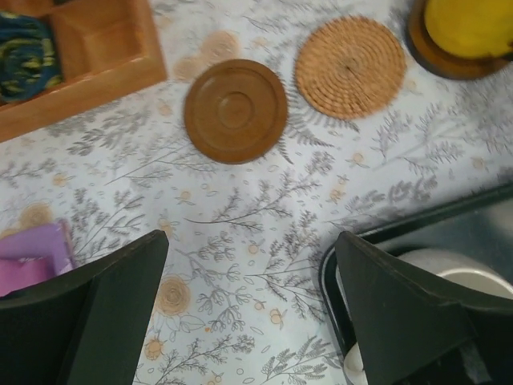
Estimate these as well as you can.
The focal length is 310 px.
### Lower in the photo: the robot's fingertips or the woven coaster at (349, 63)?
The robot's fingertips are lower in the photo.

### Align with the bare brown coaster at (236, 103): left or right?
From what I can see, left.

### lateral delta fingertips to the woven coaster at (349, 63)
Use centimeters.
It comes to 9.5 centimeters right.

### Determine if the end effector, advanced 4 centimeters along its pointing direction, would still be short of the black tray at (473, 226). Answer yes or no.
Yes

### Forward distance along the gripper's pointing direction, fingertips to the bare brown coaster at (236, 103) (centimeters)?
About 19.6 centimeters along the axis.

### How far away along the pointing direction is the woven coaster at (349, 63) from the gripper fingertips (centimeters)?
About 21.7 centimeters, forward only.

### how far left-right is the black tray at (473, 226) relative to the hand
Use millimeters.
Should be 197 millimeters right.

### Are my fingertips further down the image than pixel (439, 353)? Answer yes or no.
No.

